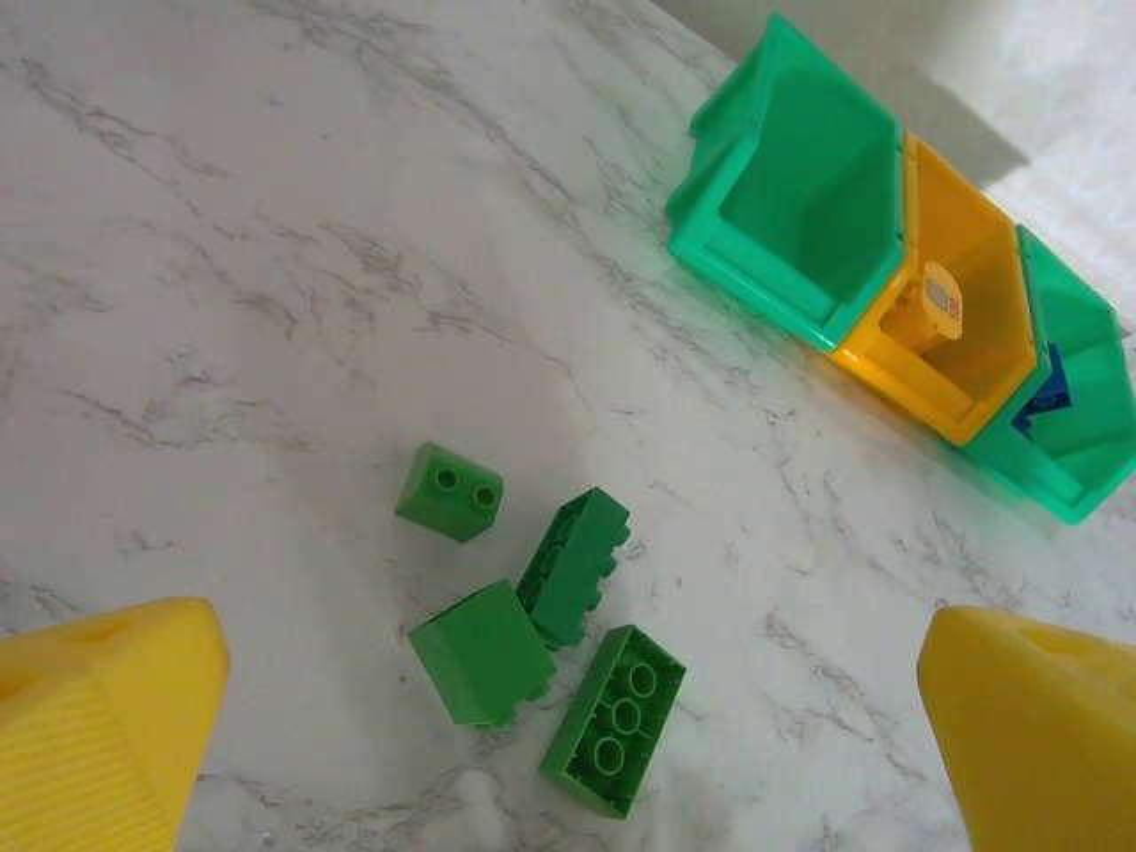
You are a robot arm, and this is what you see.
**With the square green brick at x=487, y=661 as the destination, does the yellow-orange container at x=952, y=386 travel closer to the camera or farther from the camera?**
Closer

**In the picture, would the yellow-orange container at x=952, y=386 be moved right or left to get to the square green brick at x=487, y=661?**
Left

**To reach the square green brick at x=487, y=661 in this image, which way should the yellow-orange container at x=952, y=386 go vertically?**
Down

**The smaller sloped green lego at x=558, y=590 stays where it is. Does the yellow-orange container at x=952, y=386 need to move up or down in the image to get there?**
Down

